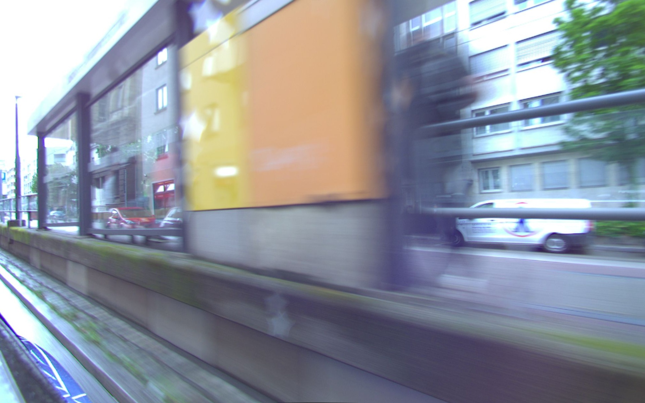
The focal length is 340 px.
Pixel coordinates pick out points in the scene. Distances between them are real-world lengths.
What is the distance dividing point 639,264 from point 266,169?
9.85 ft

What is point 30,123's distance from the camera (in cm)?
799

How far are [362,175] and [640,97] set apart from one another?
1194mm

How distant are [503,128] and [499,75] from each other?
62 centimetres

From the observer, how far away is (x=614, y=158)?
4.25 ft

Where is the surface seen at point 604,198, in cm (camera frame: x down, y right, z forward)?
(-1, 109, 128)

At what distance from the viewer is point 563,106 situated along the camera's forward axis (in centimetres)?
138

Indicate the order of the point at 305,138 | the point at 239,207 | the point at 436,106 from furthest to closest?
the point at 239,207 → the point at 305,138 → the point at 436,106

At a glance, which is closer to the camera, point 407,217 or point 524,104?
point 524,104

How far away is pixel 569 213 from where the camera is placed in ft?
4.44

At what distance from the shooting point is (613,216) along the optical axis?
1.29 m

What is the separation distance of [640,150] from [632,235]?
574 inches

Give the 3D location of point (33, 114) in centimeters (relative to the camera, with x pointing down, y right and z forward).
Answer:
(-193, -653, 771)

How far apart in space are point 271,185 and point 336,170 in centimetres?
45

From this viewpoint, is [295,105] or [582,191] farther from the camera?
[295,105]

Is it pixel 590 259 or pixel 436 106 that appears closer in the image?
pixel 436 106

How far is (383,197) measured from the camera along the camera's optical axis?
1.76 metres

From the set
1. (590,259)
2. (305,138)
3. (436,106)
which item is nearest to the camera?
(436,106)

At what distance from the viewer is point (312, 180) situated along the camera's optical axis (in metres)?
1.93

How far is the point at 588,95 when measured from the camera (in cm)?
131

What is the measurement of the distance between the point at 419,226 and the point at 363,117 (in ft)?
2.58

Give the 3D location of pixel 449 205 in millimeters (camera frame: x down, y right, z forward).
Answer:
(24, 625, 1585)

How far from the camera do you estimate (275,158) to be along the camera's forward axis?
2149 mm
